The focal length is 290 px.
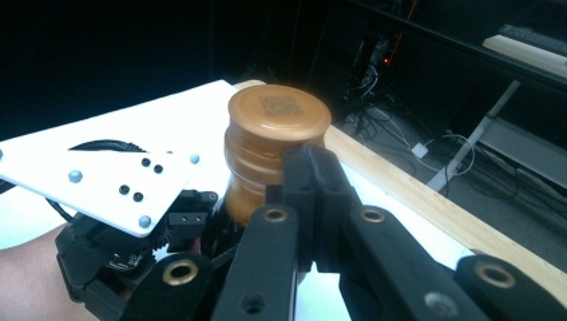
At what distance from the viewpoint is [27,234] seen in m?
0.296

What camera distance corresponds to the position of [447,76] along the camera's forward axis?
1568mm

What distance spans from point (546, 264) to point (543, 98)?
3.958 ft

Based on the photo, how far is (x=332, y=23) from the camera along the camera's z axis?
1.352 meters

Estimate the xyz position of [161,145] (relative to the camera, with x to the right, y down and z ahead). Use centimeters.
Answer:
(-18.3, -2.3, 43.6)

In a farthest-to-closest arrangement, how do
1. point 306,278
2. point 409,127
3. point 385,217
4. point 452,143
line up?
point 409,127 > point 452,143 > point 306,278 > point 385,217

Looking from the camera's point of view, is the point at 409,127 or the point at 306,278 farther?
the point at 409,127

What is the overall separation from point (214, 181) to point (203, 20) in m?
0.954

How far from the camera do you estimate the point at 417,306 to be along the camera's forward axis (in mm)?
46

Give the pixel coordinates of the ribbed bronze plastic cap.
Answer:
(278, 137)

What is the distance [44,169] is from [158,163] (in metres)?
0.047

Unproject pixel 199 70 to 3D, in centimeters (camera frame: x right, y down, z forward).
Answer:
(-35.7, -38.7, 124.8)

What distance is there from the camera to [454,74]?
1524 millimetres

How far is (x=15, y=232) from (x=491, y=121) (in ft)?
5.525

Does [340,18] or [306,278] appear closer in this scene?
[306,278]

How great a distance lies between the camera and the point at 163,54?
3.570ft

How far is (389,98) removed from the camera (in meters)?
2.019

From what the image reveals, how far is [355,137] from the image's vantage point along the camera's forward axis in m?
1.745
